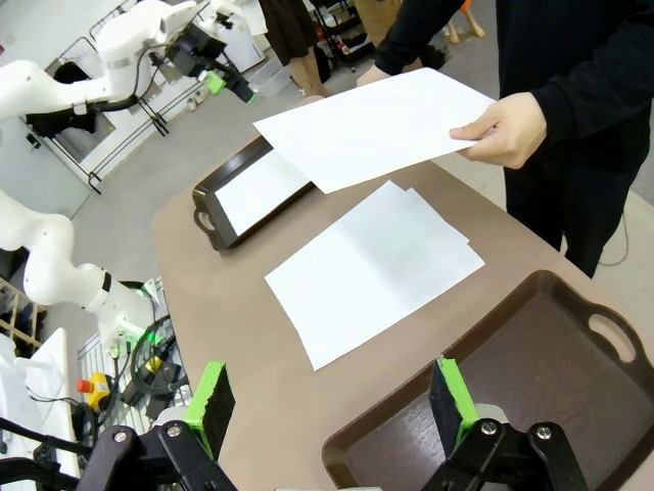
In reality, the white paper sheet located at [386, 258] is 29cm wide.
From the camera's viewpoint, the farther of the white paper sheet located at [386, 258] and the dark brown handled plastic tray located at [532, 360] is the white paper sheet.
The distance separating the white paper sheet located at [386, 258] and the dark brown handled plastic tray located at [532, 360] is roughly 28cm.
